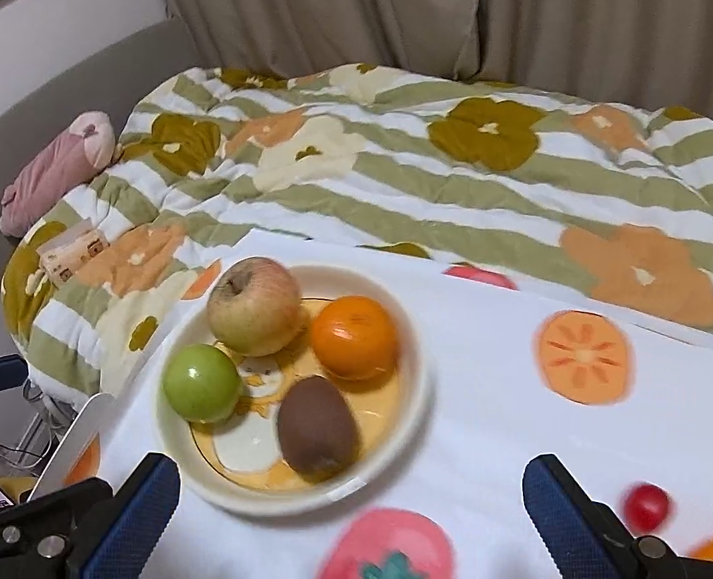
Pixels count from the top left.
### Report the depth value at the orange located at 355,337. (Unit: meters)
0.256

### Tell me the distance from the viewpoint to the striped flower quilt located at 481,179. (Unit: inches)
29.1

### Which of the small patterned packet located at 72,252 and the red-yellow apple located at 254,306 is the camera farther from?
small patterned packet

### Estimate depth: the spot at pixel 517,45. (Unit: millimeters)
991

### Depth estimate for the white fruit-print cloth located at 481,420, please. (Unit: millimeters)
252

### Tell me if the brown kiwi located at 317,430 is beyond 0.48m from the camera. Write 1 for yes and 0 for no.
0

